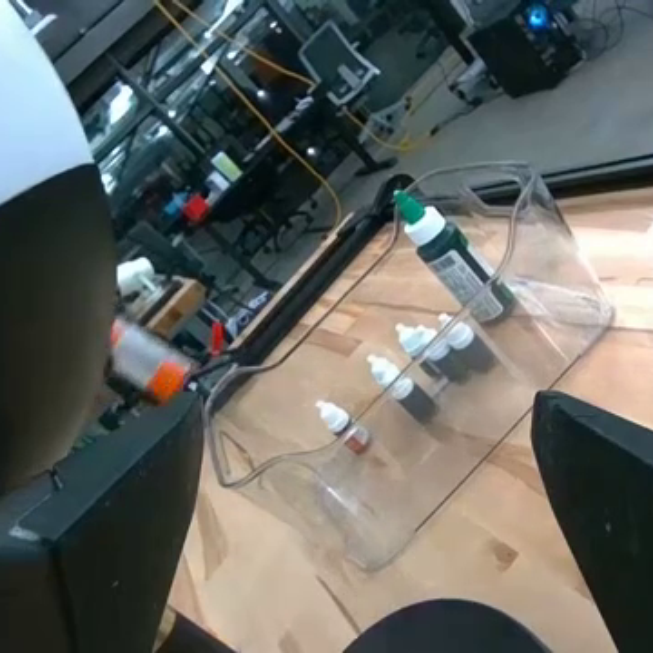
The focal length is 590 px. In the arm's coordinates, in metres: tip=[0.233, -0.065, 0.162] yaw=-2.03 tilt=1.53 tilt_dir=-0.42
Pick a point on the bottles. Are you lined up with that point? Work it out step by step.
Bottles: pixel (412, 398)
Spot straight below the gripper: right of the image
Offset right in the image ≈ -0.055 m
Offset up in the image ≈ 0.206 m
Image right, in the arm's axes = (cos(yaw), sin(yaw)) = (cos(-2.03), sin(-2.03)) = (-0.443, -0.896)
Image up, in the arm's axes = (-sin(yaw), cos(yaw)) = (0.896, -0.443)
Move = offset right * image right + offset up * image up = -0.055 * (-0.443, -0.896) + 0.206 * (0.896, -0.443) = (0.209, -0.042) m
Goal = tip + move = (0.233, -0.065) + (0.209, -0.042) = (0.442, -0.107) m
Length of the move = sqrt(0.209^2 + (-0.042)^2) = 0.213 m
Lined up (within 0.02 m)? 0.213 >= 0.02, so no
